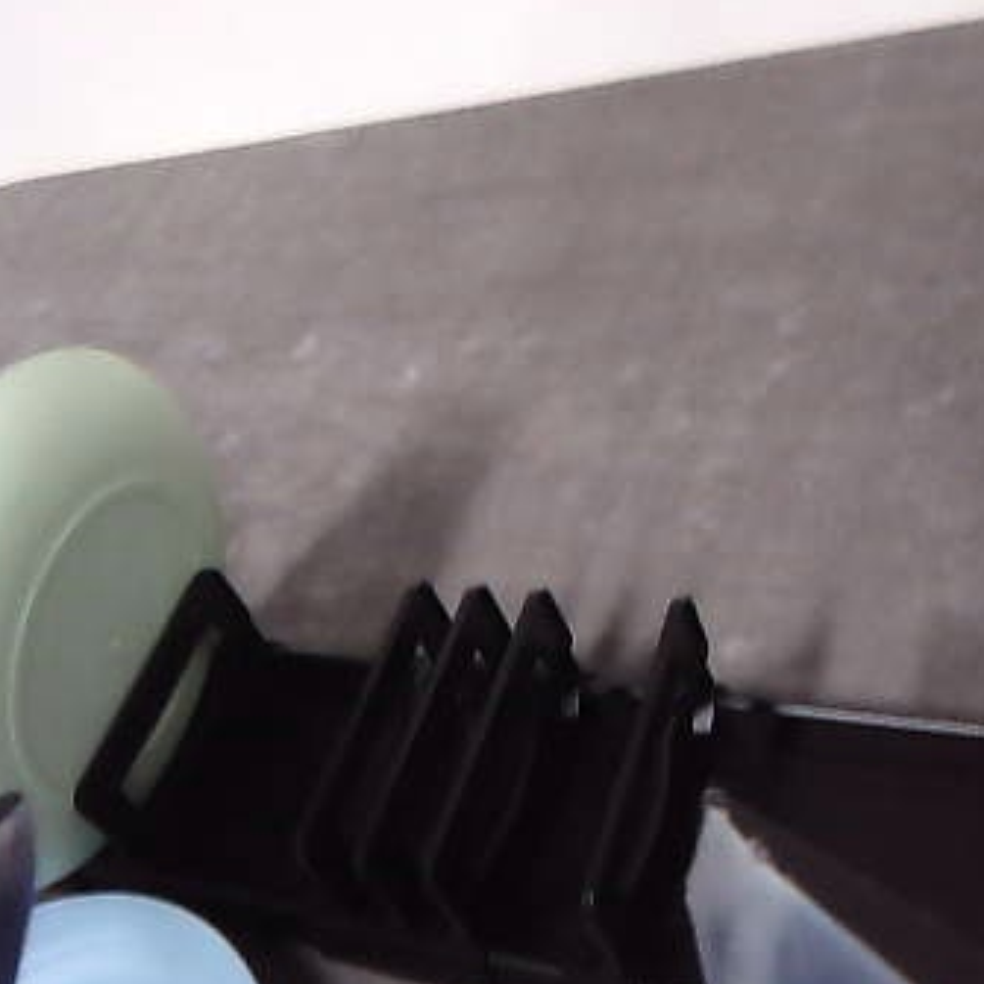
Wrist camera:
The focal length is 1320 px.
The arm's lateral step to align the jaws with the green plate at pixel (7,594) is 0.113 metres left.
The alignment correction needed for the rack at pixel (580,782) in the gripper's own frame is 0.074 metres right and 0.159 metres down.
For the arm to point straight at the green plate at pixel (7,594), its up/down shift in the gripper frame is 0.086 metres down.
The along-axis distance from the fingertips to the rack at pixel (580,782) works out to 0.280 metres.
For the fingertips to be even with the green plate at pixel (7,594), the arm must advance 0.272 metres.
